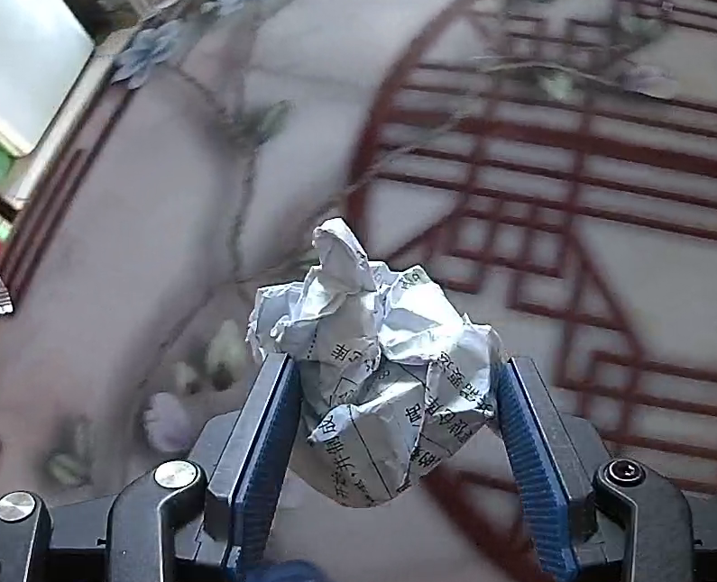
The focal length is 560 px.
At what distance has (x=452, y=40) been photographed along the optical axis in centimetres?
29.0

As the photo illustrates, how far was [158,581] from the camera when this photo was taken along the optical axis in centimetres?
5.9

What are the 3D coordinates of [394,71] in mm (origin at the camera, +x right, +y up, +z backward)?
(19, 122, -291)

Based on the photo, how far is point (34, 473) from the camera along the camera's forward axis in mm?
256

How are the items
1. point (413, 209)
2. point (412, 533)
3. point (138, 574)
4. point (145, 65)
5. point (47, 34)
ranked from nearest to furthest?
point (138, 574) → point (412, 533) → point (413, 209) → point (145, 65) → point (47, 34)

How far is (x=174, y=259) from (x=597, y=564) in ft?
0.846

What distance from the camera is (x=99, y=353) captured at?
0.893 ft

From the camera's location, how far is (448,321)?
0.123 meters

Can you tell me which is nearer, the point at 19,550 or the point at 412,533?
the point at 19,550

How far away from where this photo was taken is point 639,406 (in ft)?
0.641

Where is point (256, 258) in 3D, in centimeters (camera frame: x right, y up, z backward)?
(-5.0, 1.6, -26.8)

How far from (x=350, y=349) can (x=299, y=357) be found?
0.012 meters

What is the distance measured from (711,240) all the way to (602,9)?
0.158 meters

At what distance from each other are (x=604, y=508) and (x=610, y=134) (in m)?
0.217

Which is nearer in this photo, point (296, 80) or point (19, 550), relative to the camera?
point (19, 550)

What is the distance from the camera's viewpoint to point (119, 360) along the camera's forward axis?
0.878ft

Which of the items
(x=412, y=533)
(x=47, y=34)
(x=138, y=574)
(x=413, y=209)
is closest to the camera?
(x=138, y=574)

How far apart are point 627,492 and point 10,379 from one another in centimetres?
32.8

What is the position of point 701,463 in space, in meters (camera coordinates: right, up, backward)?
(0.131, -0.072, -0.180)

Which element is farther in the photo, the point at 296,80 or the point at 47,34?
the point at 47,34

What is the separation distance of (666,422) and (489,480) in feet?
0.242

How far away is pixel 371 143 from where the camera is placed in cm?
27.6

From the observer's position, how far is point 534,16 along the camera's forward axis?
282mm
